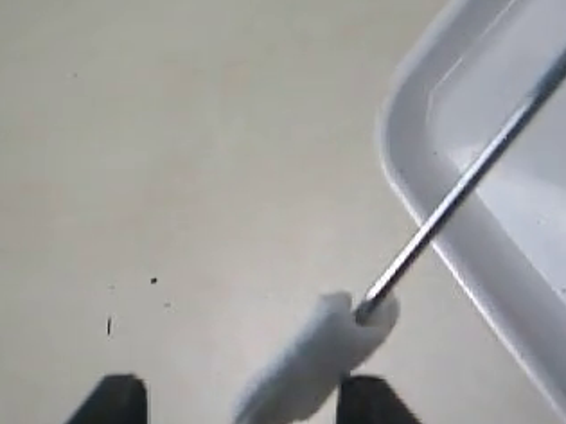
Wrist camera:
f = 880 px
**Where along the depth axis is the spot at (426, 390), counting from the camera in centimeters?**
around 29.2 cm

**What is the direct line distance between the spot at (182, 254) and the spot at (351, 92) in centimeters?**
around 11.6 cm

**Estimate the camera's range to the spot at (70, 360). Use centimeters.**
around 46.0 cm

